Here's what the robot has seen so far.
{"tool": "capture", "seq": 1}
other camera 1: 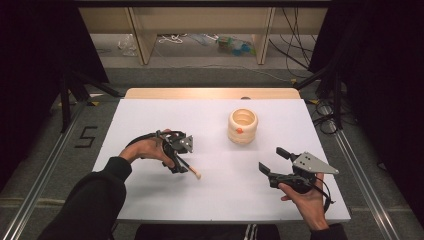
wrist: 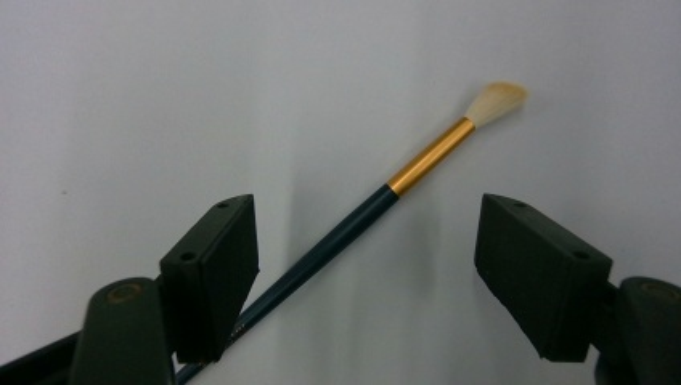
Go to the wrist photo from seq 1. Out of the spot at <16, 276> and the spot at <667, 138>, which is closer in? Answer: spot at <667, 138>
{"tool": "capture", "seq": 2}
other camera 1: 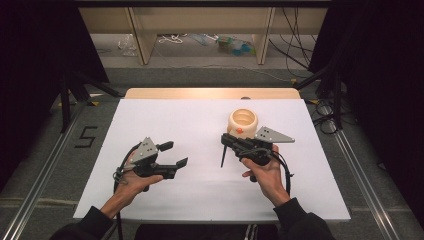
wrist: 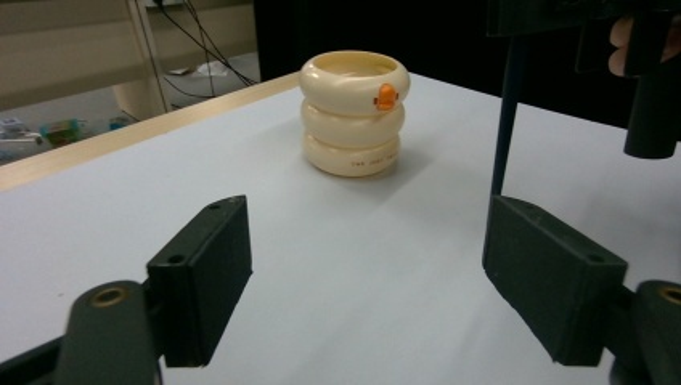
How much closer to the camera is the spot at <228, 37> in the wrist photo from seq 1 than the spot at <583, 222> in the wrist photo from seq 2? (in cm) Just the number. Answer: 17.2
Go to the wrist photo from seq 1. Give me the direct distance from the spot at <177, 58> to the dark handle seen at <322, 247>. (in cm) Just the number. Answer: 9.5
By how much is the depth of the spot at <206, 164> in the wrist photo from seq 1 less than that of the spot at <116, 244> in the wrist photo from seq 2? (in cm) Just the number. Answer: 13.0
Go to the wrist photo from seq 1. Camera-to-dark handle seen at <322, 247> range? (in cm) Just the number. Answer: 12.5
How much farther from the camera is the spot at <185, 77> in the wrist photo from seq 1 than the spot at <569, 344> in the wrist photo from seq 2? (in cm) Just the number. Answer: 6.6
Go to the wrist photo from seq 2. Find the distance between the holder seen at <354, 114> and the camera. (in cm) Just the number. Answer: 30.4
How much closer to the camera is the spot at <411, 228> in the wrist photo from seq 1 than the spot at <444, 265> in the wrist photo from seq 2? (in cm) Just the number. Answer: 13.5
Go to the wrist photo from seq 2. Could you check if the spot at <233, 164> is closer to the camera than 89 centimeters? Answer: Yes.
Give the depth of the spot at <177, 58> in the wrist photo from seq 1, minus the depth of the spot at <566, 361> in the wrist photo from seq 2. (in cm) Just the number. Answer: 6.6
